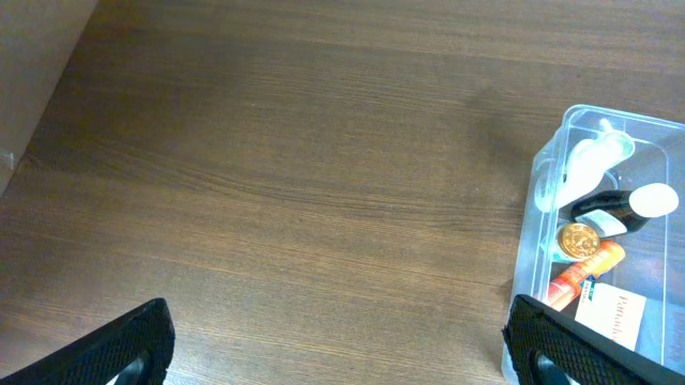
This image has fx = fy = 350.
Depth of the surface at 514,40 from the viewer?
roughly 53.4 cm
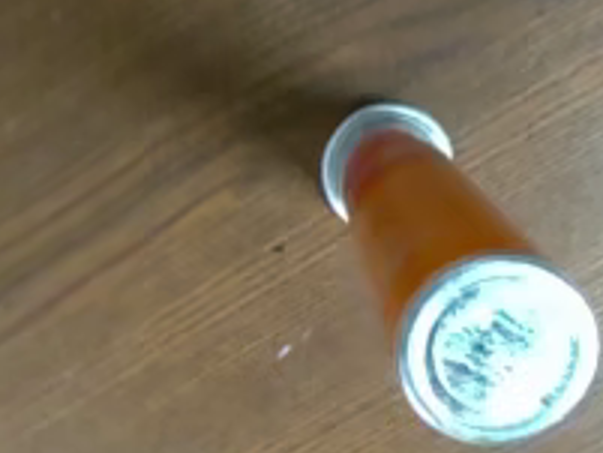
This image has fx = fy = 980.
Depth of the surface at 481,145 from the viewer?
roughly 26.1 cm
